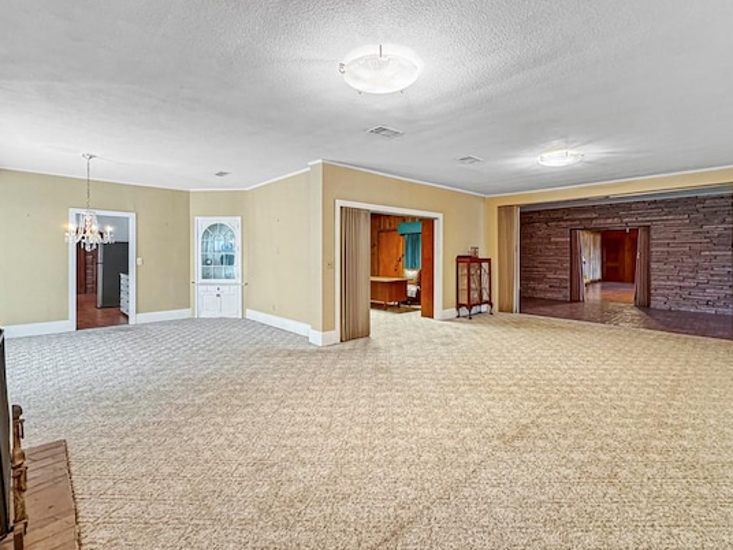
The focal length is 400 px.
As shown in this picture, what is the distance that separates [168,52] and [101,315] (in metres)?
8.38

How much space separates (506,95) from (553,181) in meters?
4.47

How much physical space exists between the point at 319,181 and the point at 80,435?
3890 mm

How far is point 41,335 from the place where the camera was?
22.0ft

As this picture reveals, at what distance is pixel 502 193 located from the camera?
338 inches

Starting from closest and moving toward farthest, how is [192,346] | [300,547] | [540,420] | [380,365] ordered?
[300,547]
[540,420]
[380,365]
[192,346]

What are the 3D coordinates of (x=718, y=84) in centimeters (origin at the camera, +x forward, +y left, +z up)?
(299, -276, 150)

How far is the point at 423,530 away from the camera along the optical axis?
2.07 metres

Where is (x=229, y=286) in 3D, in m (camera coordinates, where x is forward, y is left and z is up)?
(8.36, 2.82, -0.22)

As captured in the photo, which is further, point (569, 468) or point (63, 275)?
point (63, 275)

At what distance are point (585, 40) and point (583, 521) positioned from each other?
2730 millimetres

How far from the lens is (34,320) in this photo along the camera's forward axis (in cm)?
678

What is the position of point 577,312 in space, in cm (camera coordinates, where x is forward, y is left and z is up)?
(891, -475, -83)

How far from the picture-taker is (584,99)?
3278 mm

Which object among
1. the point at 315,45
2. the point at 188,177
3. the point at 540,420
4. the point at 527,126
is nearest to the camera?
the point at 315,45

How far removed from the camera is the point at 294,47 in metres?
2.48

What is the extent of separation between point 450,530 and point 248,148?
460 centimetres

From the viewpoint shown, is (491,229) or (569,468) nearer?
(569,468)

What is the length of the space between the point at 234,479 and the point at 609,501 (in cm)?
217

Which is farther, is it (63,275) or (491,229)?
(491,229)

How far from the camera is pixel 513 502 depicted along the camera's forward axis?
7.43ft

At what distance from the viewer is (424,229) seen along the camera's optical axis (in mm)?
8094

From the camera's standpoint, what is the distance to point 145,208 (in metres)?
7.86
